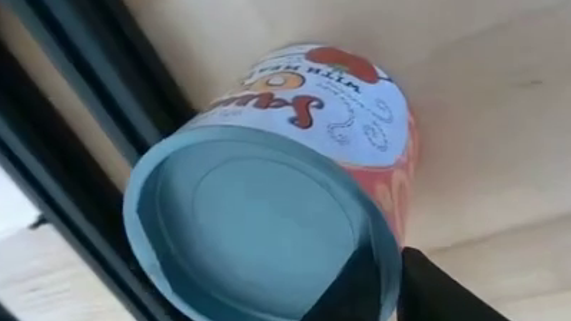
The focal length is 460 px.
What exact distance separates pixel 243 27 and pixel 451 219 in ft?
0.292

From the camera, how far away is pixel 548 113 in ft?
0.395

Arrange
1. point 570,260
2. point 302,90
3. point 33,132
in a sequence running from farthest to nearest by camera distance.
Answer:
point 33,132, point 570,260, point 302,90

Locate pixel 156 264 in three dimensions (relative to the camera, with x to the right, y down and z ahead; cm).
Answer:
(-3.2, 2.7, 12.2)

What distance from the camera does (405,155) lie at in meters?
0.117

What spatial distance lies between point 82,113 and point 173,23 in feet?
0.184

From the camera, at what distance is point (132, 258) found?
192mm

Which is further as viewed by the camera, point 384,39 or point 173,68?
point 173,68

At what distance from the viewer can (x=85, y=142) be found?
18.7cm

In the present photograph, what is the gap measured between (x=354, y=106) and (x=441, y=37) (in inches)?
1.36

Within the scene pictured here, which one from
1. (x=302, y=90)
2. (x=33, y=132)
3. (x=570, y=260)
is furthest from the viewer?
(x=33, y=132)

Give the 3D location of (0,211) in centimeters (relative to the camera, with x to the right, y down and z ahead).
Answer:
(-12.9, 2.4, 22.6)

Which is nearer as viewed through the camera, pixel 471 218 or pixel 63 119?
pixel 471 218

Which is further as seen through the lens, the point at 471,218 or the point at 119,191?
the point at 119,191

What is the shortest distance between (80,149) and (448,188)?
5.39 inches

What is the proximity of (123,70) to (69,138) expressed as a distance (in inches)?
2.09

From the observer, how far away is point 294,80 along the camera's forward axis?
0.368ft

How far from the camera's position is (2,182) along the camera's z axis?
0.215 metres

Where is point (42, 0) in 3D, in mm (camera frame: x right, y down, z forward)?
(-68, -45, 142)

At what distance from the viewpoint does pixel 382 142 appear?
10.8cm

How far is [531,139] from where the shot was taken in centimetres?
12.5

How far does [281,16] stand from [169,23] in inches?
1.47

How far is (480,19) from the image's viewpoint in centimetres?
11.6
